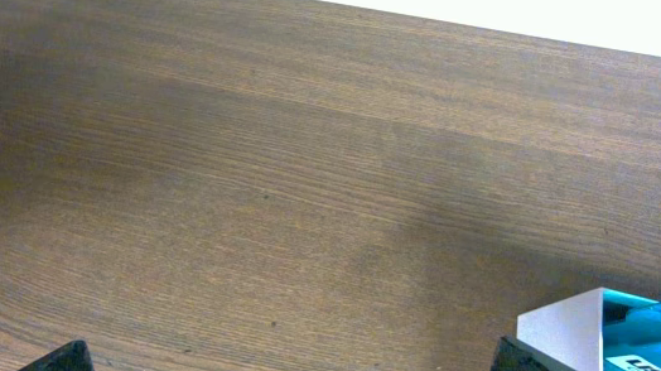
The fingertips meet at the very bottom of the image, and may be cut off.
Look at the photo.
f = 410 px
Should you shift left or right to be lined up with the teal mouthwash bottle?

right

